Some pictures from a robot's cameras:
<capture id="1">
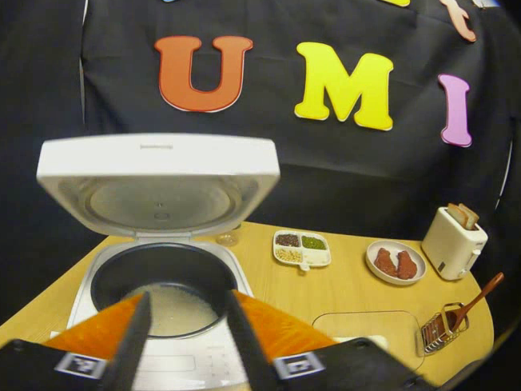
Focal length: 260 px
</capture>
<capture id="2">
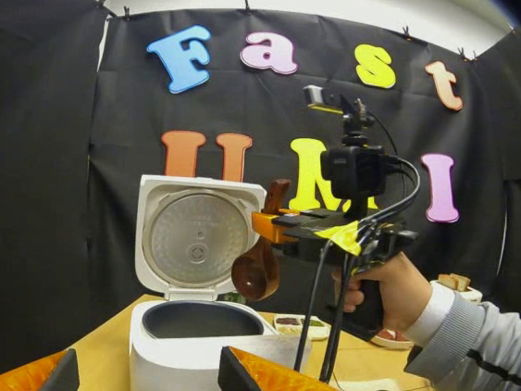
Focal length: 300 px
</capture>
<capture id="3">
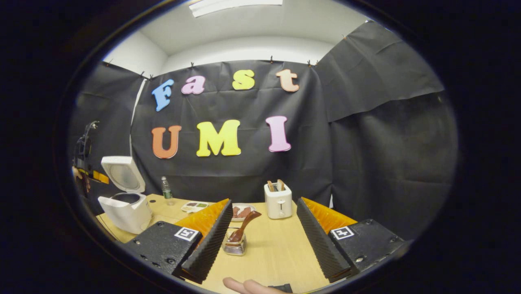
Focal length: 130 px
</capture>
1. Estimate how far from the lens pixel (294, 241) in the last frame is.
39.3 cm
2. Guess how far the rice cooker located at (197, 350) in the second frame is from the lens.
26.7 cm
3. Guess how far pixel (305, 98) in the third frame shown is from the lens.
105.4 cm
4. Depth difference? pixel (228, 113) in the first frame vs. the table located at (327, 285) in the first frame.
27.3 cm
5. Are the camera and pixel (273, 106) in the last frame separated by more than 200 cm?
nope
